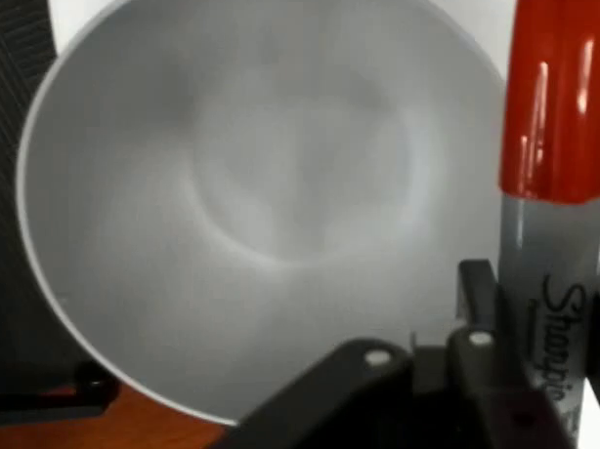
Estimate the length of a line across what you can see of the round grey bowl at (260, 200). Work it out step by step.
True span ≈ 16.5 cm
Edges: (35, 273), (491, 64)
Span in the image = √((491 − 35)² + (273 − 64)²) = 502 px
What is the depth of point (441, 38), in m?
0.23
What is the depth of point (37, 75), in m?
0.99
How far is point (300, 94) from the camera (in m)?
0.28
